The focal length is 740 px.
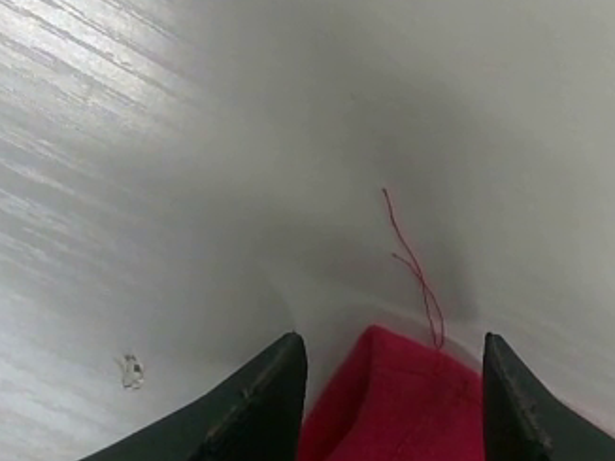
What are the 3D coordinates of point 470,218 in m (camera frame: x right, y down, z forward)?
(0.033, -0.002, 0.149)

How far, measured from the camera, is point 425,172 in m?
0.146

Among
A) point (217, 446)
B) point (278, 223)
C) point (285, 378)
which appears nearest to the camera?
point (217, 446)

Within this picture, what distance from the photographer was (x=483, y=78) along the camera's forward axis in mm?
143

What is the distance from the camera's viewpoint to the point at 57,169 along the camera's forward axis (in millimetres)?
141

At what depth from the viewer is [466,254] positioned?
0.151 m

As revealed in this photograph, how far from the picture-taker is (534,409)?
10.0 cm

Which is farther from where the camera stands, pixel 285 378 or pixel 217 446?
pixel 285 378

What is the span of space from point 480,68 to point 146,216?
7.0 centimetres

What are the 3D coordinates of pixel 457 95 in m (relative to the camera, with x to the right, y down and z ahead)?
(0.029, -0.026, 0.143)

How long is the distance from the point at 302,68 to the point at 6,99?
0.169 ft

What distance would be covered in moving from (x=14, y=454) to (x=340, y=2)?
108 millimetres

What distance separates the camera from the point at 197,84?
0.459 ft

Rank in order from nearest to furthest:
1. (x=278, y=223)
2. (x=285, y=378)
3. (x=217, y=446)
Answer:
(x=217, y=446), (x=285, y=378), (x=278, y=223)

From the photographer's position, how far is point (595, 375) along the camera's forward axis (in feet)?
0.523

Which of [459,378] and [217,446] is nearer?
[217,446]

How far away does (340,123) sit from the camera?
0.143 m

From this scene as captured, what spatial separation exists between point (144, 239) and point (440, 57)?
6.6 centimetres

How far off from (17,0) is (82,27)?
0.035ft

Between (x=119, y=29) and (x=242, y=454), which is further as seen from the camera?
(x=119, y=29)

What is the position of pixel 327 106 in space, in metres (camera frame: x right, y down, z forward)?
(0.004, -0.023, 0.142)

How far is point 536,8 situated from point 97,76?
0.082 meters

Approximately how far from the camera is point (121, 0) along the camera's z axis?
0.446 feet
